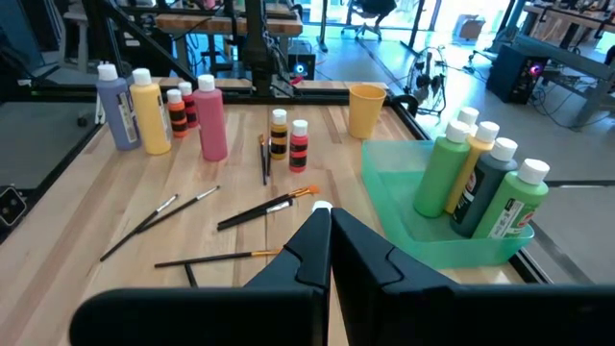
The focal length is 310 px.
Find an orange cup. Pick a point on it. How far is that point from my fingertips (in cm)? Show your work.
Where the fingertips would meet: pixel (334, 223), depth ≈ 10.9 cm
Orange cup: pixel (365, 108), depth ≈ 67.4 cm
Forward = object depth - fingertip depth = 67.4 - 10.9 = 56.5 cm
Right of the fingertips ≈ 12.2 cm
Down from the fingertips ≈ -15.3 cm
Distance = sqrt(forward^2 + right^2 + down^2) = sqrt(56.5^2 + 12.2^2 + (-15.3)^2) = 59.8 cm
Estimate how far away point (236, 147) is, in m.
0.662
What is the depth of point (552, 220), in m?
1.771
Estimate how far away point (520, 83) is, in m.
2.997
